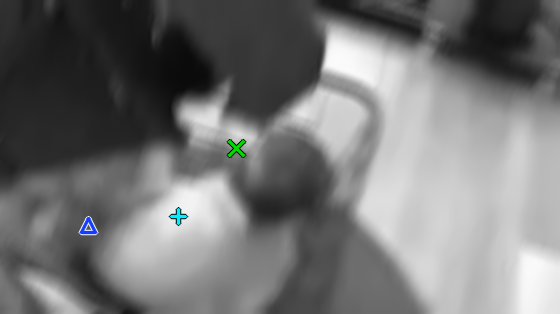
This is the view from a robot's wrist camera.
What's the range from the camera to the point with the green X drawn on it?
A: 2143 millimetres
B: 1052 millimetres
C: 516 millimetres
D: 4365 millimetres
C: 516 millimetres
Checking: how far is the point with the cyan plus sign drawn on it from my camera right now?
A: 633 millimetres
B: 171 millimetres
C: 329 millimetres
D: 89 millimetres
C: 329 millimetres
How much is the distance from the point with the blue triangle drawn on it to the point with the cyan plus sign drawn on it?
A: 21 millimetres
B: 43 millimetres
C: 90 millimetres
B: 43 millimetres
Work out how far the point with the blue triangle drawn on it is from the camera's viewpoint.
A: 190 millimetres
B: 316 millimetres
B: 316 millimetres
